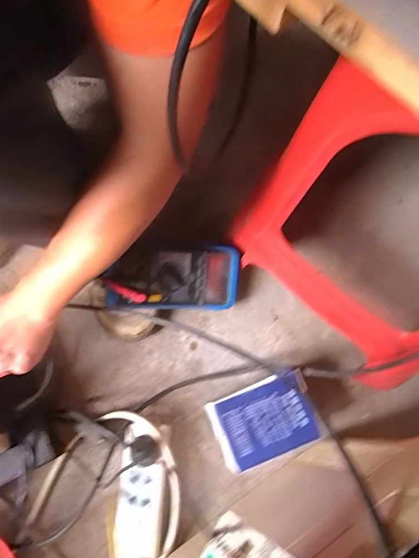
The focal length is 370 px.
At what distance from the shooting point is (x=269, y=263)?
0.51m

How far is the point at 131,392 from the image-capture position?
53.1 centimetres

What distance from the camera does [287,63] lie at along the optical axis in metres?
0.70

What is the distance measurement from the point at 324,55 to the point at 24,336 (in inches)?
24.60

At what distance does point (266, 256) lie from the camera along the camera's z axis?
505 mm

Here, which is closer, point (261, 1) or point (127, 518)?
point (261, 1)

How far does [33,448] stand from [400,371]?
48.8 centimetres

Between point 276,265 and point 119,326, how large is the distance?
0.784 feet

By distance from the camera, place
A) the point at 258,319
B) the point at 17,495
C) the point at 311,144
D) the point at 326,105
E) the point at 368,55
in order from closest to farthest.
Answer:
1. the point at 368,55
2. the point at 326,105
3. the point at 311,144
4. the point at 17,495
5. the point at 258,319

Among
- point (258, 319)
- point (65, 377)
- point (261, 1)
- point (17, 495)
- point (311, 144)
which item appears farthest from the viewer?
point (258, 319)

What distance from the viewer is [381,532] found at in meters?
0.23

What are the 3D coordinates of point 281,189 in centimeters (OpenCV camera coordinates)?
(8.3, -10.4, 44.0)

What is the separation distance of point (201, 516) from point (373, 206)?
0.59 metres

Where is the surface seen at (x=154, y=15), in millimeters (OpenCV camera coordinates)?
(-33, -155, 215)

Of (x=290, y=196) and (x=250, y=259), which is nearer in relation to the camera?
(x=290, y=196)

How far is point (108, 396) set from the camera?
522 millimetres

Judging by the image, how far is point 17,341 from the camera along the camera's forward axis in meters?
0.38

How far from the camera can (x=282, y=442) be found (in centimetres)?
44.9

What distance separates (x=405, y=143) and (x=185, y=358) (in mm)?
554

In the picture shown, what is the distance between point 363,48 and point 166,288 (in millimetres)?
376

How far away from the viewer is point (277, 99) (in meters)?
0.74

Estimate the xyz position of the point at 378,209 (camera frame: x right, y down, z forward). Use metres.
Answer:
(0.305, -0.125, 0.704)

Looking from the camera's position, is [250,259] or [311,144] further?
[250,259]
